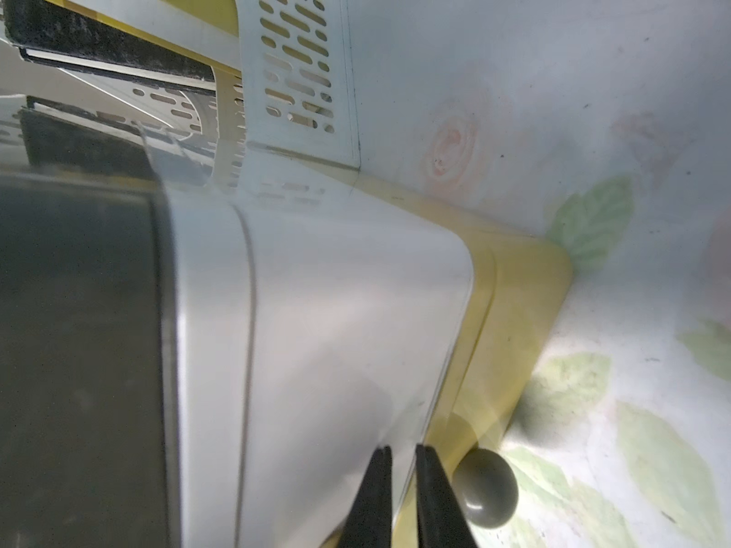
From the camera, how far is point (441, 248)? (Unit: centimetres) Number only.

8.2

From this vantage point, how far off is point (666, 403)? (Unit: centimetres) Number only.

10.3

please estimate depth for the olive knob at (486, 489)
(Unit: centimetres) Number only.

12.3

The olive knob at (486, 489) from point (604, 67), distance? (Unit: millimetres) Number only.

171

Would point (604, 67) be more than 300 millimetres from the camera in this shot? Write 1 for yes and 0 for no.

0

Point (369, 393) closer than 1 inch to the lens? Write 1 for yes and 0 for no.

0

